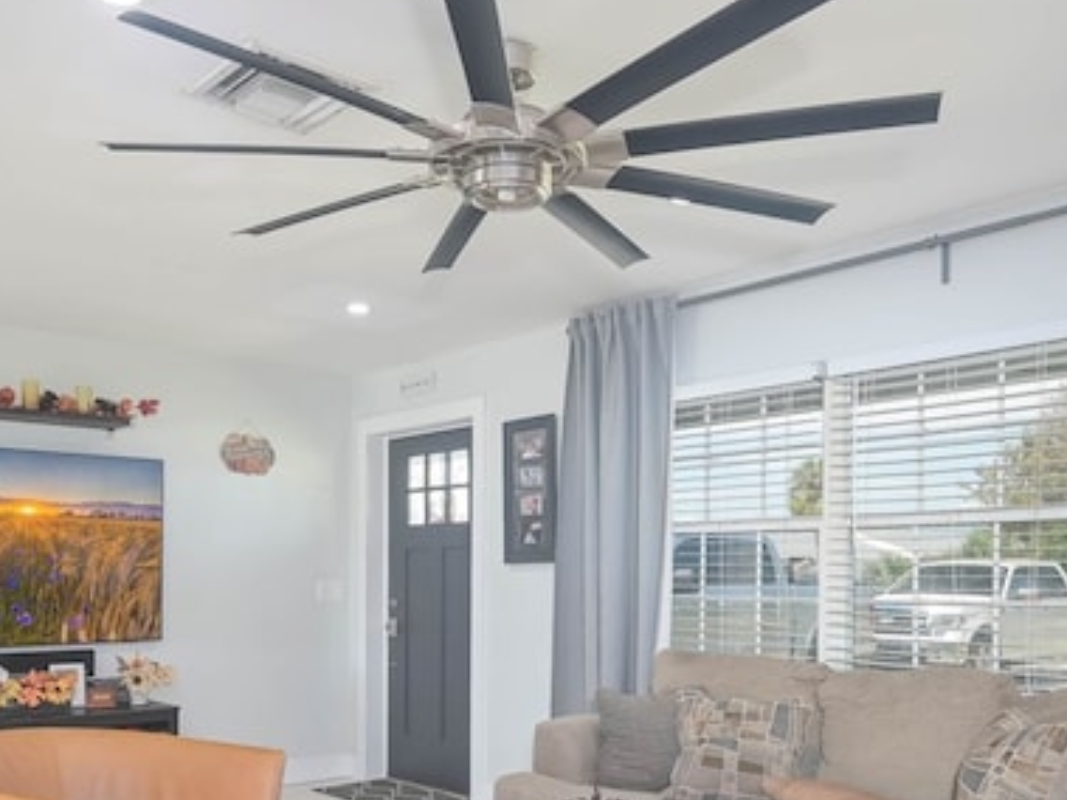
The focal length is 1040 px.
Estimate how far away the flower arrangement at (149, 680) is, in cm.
542.6
